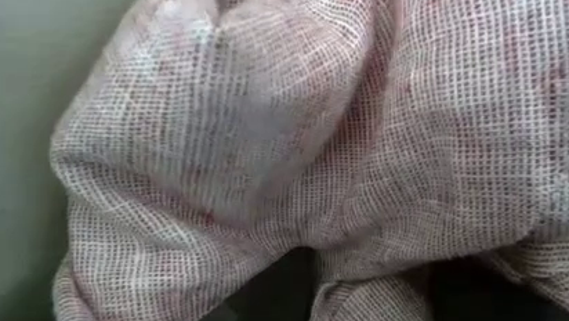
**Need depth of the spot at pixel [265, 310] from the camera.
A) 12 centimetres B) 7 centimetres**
B

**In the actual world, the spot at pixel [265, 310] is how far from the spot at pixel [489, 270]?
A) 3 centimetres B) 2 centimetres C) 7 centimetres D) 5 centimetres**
D

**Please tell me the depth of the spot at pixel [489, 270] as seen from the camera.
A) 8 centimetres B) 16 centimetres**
A

